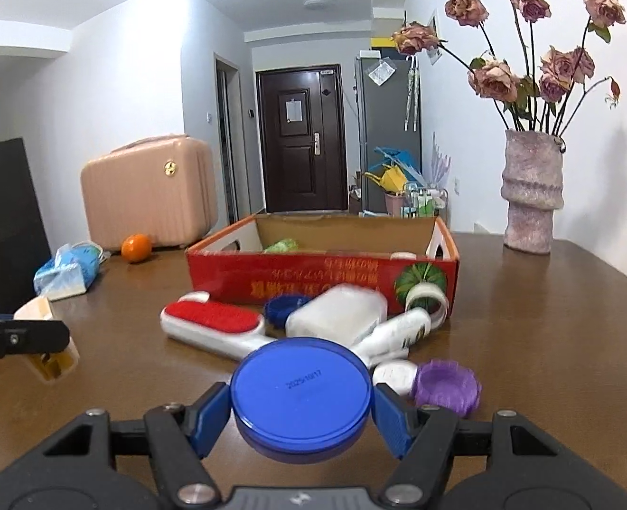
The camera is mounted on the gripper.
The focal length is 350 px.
The photo places the blue lid located at (301, 394) at a depth of 126 mm.
Given the surface at (457, 267) and the surface at (24, 322), the farther one from the lens is the surface at (457, 267).
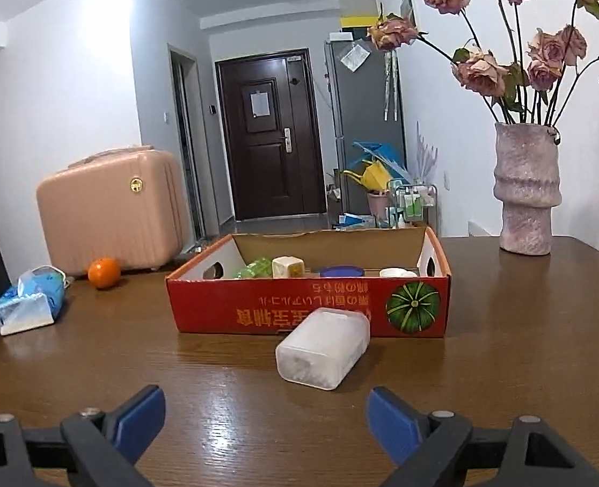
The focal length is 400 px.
The photo places the cream block located at (287, 266) at a depth of 569 mm.
Given the white jar located at (323, 349) and the vase located at (526, 196), the farther one from the lens is the vase.
